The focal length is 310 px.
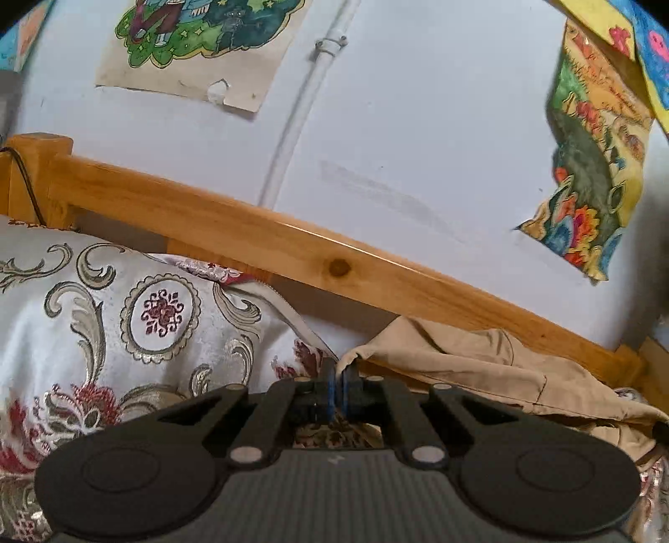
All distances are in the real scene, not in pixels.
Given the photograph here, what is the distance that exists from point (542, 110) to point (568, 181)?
108 mm

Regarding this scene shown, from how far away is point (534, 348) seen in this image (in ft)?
1.137

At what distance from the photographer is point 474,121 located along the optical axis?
304 mm

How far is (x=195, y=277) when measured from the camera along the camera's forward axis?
247 millimetres

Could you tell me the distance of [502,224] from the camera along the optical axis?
35.3cm

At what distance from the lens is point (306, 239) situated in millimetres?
282

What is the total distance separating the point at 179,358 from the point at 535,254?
0.441 meters

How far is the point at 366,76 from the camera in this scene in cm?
28.1

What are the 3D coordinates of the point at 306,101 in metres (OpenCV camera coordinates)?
(-0.034, -0.200, 0.289)

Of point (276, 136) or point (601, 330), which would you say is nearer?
point (276, 136)

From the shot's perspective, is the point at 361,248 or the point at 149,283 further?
the point at 361,248

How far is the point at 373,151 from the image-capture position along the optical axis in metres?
0.316

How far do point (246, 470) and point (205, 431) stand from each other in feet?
0.059

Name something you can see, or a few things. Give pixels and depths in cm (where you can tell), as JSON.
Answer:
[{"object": "wooden bed rail", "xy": [293, 249], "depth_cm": 28.4}, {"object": "large beige jacket", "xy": [472, 367]}]

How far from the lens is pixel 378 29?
0.839 feet

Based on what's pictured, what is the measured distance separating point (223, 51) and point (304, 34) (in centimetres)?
9.0

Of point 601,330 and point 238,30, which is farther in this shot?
point 601,330

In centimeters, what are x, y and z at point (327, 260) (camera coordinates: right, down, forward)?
(-1.0, -2.6, 29.0)
